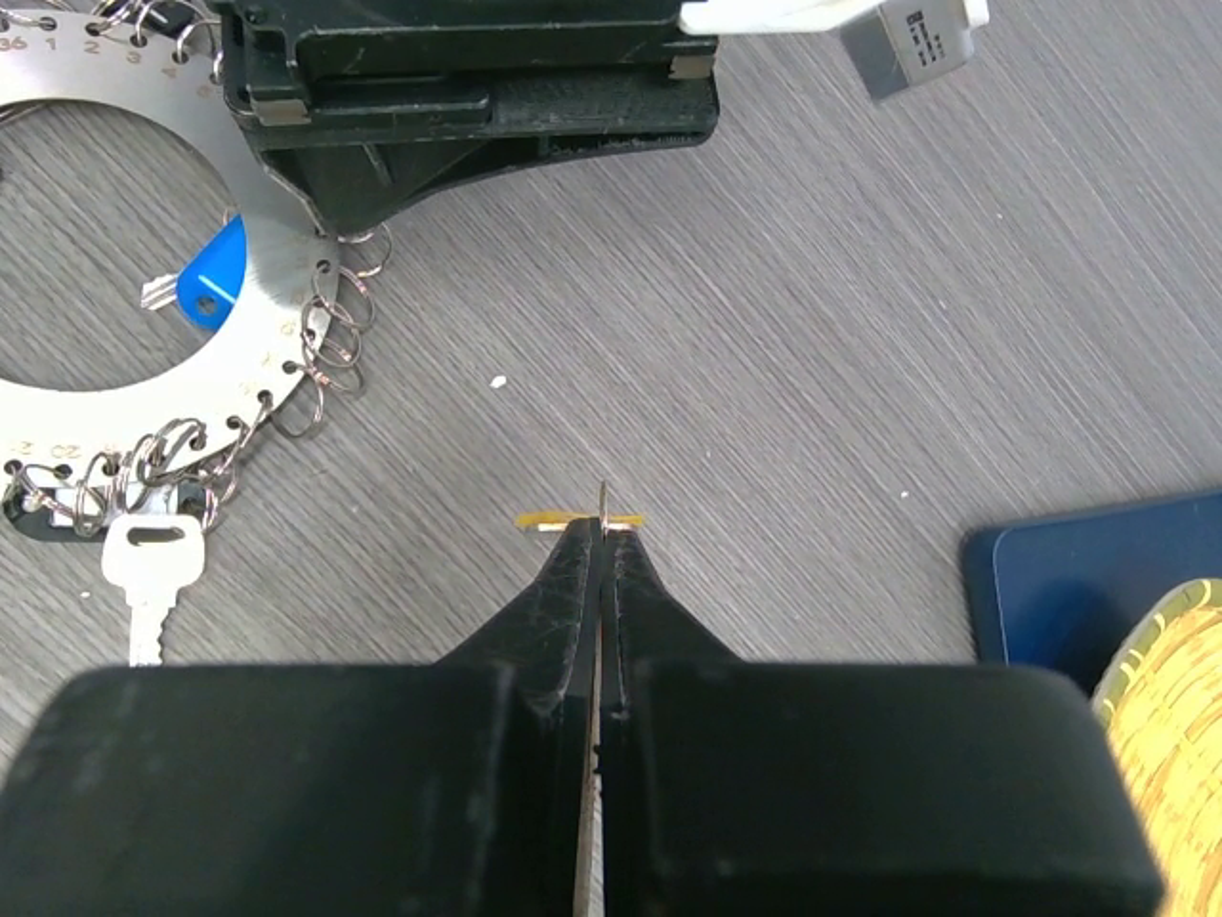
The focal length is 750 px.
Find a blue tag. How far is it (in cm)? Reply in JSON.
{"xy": [210, 281], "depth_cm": 22.4}
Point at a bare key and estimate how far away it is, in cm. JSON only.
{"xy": [149, 553], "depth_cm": 21.1}
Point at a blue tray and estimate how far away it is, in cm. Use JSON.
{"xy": [1062, 587], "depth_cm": 32.2}
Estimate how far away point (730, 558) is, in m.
0.275
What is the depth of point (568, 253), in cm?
27.2
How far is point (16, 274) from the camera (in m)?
0.211
